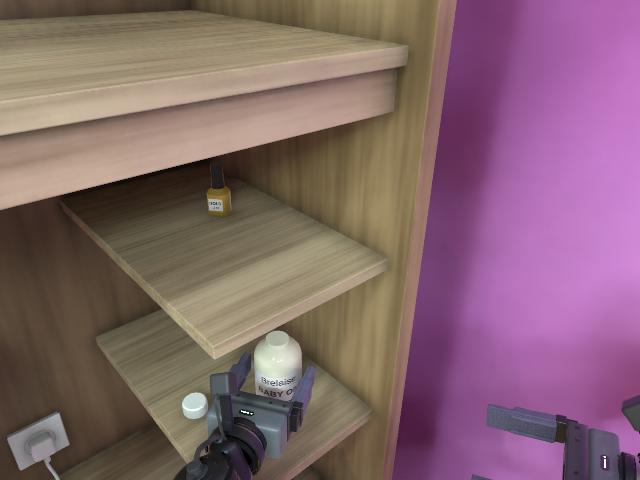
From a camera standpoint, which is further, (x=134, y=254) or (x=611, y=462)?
(x=134, y=254)

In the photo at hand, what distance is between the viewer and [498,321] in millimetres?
1082

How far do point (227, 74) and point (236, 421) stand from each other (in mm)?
392

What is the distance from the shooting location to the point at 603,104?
795mm

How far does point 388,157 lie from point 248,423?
346 mm

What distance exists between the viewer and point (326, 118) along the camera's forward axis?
0.49 meters

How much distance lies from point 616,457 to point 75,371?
82.3 centimetres

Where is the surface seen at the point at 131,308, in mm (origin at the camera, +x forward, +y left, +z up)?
(921, 342, -124)

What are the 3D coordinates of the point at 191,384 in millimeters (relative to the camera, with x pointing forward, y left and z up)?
(797, 202, -227)

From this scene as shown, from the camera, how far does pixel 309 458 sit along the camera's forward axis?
0.69m

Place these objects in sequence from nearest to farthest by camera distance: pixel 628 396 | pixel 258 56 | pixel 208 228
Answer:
1. pixel 258 56
2. pixel 208 228
3. pixel 628 396

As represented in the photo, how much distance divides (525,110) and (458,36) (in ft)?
0.62

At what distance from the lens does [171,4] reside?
76.4cm

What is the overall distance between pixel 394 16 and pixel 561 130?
1.577ft

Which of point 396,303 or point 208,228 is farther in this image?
point 208,228

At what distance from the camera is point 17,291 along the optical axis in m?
0.77

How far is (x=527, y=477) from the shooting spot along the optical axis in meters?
1.16

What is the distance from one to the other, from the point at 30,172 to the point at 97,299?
591mm

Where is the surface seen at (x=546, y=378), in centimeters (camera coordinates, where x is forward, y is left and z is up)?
(103.6, -46.3, -28.3)

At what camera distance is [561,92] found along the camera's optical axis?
0.84 metres

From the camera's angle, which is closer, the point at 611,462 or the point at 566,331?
the point at 611,462

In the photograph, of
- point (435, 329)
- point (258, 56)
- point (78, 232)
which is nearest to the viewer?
point (258, 56)

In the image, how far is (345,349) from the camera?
76.7 cm
